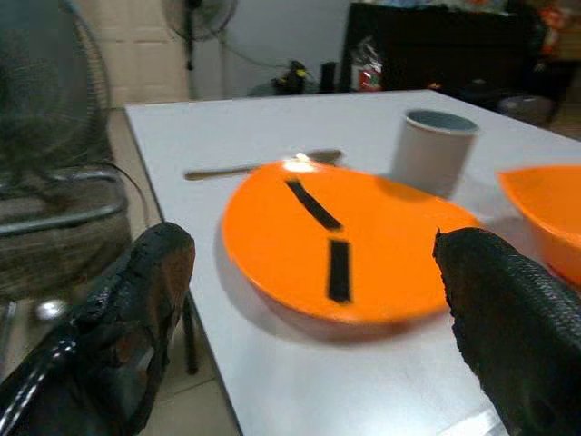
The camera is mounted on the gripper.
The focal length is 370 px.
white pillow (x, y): No white pillow in this image.
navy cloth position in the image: Not visible.
